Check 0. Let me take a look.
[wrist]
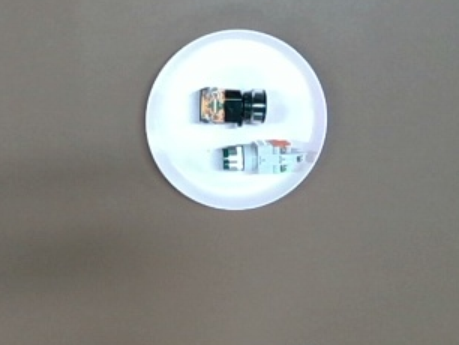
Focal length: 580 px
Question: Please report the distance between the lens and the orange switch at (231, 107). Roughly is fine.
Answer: Around 58 cm

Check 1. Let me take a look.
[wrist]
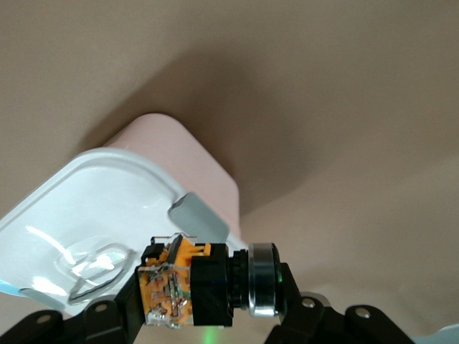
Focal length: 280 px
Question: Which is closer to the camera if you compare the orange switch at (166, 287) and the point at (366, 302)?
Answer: The orange switch at (166, 287)

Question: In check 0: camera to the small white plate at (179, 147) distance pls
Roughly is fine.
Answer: Around 61 cm

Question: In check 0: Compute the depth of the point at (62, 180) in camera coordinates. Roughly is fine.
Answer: Around 61 cm

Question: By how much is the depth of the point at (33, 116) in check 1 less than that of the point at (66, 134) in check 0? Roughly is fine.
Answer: 21 cm

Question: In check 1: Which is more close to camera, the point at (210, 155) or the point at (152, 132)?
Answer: The point at (152, 132)

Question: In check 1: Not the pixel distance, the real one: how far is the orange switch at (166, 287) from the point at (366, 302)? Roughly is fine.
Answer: Around 63 cm

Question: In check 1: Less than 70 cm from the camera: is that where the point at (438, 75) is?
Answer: Yes

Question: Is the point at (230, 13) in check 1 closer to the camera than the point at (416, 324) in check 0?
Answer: Yes

